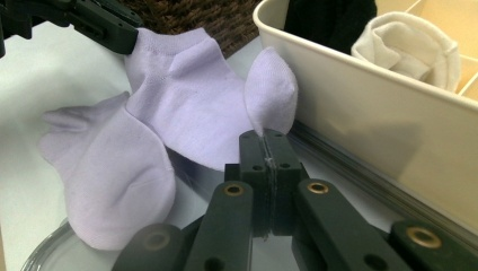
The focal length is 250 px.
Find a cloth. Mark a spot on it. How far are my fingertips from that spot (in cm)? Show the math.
Where the fingertips would meet: pixel (258, 149), depth ≈ 11.2 cm
Cloth: pixel (403, 43), depth ≈ 13.5 cm
Forward = object depth − fingertip depth = 13.5 − 11.2 = 2.3 cm
Right of the fingertips ≈ 8.2 cm
Down from the fingertips ≈ -5.7 cm
Straight-line distance = √(forward² + right² + down²) = √(2.3² + 8.2² + (-5.7)²) = 10.2 cm
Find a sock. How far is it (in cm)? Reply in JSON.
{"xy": [104, 149], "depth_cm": 18.0}
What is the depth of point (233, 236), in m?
0.053
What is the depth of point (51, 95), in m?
0.283
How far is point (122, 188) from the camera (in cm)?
16.4
